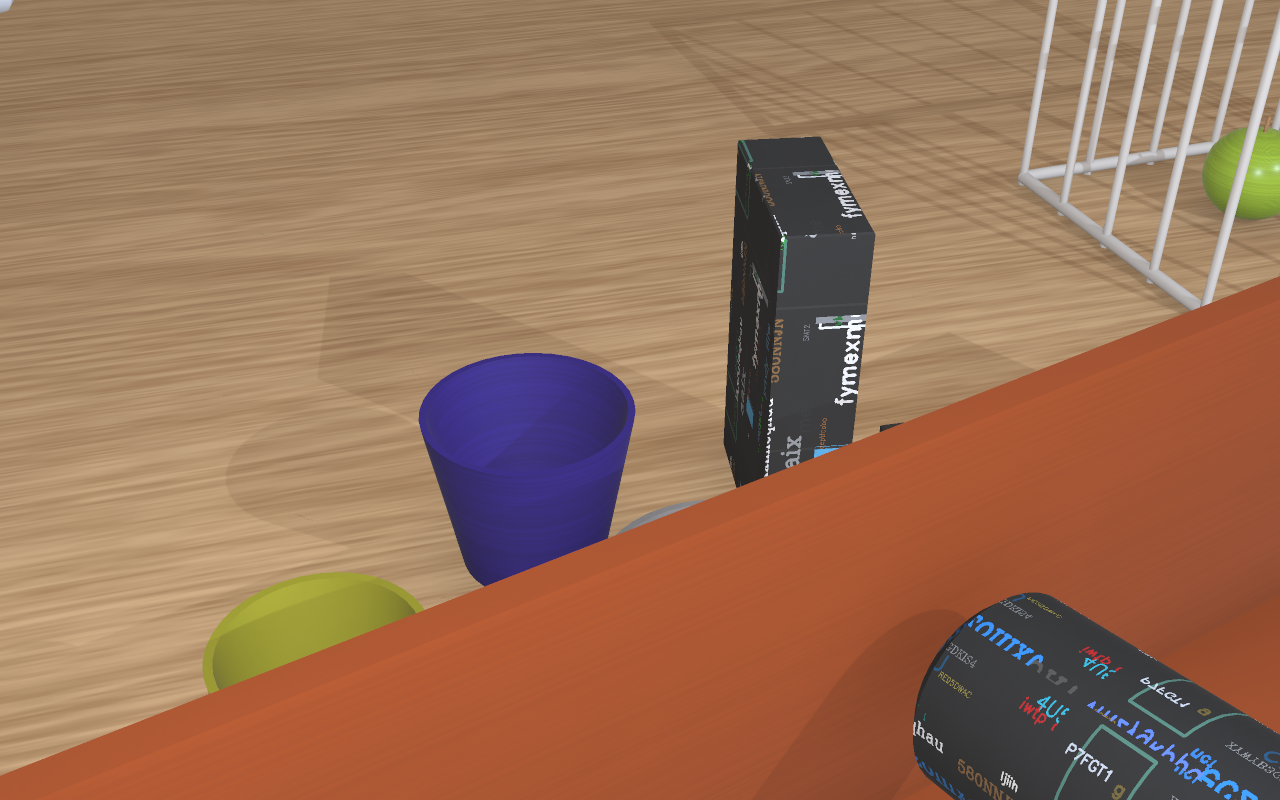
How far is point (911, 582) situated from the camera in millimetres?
443

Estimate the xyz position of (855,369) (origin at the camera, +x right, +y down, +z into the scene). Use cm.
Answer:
(8.8, -1.2, 56.9)

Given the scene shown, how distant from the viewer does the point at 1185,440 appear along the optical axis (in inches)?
19.42

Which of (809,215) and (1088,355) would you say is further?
(809,215)

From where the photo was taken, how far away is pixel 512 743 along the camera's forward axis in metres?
0.38

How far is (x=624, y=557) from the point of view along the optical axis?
1.204 ft

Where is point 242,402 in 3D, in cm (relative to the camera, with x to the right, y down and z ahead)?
(-20.7, 0.1, 72.7)

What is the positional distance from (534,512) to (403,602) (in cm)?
11.6

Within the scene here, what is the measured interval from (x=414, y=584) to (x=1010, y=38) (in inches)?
31.68

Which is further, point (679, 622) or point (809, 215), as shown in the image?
point (809, 215)

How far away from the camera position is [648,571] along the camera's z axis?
372 millimetres

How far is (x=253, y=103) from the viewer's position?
105.8cm

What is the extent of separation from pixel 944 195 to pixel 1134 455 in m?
0.48

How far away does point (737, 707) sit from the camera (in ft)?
1.40

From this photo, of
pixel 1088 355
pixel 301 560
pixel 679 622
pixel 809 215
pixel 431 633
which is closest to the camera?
pixel 431 633

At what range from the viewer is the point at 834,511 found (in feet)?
1.32

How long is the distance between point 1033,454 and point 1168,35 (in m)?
0.88

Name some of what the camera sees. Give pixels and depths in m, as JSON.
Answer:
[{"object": "cup", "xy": [527, 435], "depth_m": 0.638}]
